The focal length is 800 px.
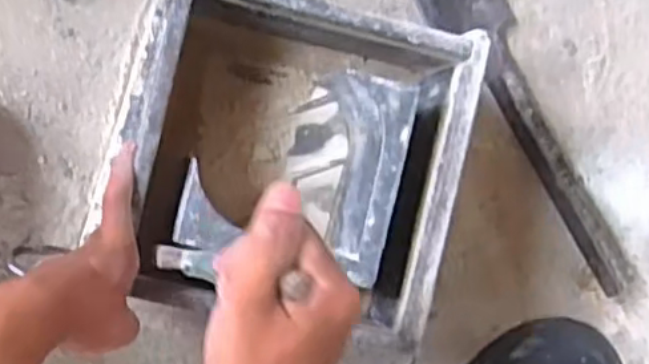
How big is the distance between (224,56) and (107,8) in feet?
0.38

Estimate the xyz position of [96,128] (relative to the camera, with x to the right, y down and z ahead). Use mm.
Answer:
(-190, -45, 638)

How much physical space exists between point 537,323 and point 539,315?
1.00 inches

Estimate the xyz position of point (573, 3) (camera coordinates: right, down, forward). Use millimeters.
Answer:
(216, -159, 755)

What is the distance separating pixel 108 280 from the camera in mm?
461

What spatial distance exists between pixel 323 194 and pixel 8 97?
0.879 feet

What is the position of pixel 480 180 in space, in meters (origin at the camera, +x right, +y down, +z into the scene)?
(0.132, -0.001, 0.731)

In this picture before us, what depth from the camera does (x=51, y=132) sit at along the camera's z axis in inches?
24.76

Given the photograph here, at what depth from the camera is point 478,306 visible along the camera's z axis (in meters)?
0.73

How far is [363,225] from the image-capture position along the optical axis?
0.57 meters

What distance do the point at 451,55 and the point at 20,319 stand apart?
350mm

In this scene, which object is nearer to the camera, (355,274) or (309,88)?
(355,274)

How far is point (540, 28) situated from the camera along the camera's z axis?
29.44 inches

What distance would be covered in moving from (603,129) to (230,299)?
1.650ft

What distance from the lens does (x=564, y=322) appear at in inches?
27.50

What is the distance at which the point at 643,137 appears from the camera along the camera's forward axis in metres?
0.77

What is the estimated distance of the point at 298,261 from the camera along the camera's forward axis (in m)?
0.36

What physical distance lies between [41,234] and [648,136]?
54.4 centimetres

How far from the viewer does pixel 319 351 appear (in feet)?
1.18
